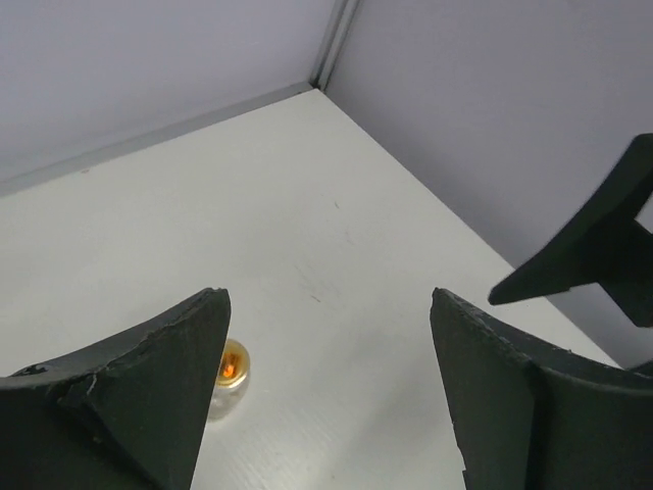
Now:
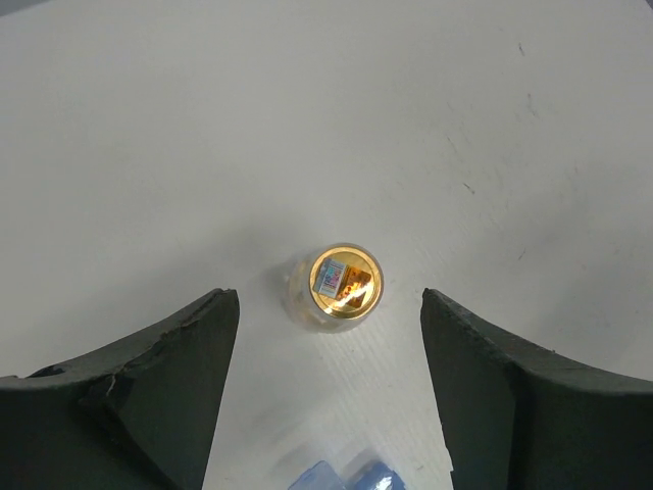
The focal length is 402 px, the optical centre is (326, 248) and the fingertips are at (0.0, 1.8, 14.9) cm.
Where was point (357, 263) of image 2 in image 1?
[231, 350]
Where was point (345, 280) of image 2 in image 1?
[224, 361]
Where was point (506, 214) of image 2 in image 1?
[344, 314]
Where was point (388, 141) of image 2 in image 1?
[253, 272]
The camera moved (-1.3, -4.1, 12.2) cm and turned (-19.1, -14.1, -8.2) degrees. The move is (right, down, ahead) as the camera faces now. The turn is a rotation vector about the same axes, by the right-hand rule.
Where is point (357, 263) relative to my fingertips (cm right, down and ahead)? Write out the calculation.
Same point in image 1: (231, 350)
Lens distortion: small
Without the rotation = (231, 350) rotated by (19.1, 14.1, 8.2) degrees = (330, 206)
Parallax in y = 206 - 263 = -57 px
Pixels from centre = 206 - 248 = -42 px
Depth = (focal length * move down - pixels from centre * move ahead) / parallax = (402 * (-4.1) - (-42) * 12.2) / (-57) = (-1648.2 - (-512.4)) / (-57) = -1135.8 / (-57) = 19.9 cm
Right of the camera = (x - centre x) * depth / focal length = (357 - 326) * 19.9 / 402 = 1.5 cm
Down from the camera = (y - centre y) * depth / focal length = (263 - 248) * 19.9 / 402 = 0.7 cm
Offset = (right, down, depth) - fingertips = (1.5, 0.7, 19.9) - (0.0, 1.8, 14.9) = (1.5, -1.1, 5.0) cm
Between the fingers? no
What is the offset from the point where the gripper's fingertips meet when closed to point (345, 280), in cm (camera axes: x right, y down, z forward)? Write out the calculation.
Same point in image 1: (224, 361)
Lens distortion: small
Without the rotation = (224, 361) rotated by (19.1, 14.1, 8.2) degrees = (322, 215)
Parallax in y = 215 - 280 = -65 px
Pixels from centre = 215 - 248 = -33 px
Depth = (focal length * move down - pixels from centre * move ahead) / parallax = (402 * (-4.1) - (-33) * 12.2) / (-65) = (-1648.2 - (-402.6)) / (-65) = -1245.6 / (-65) = 19.2 cm
Right of the camera = (x - centre x) * depth / focal length = (345 - 326) * 19.2 / 402 = 0.9 cm
Down from the camera = (y - centre y) * depth / focal length = (280 - 248) * 19.2 / 402 = 1.5 cm
Offset = (right, down, depth) - fingertips = (0.9, 1.5, 19.2) - (0.0, 1.8, 14.9) = (0.9, -0.3, 4.3) cm
Between the fingers? no
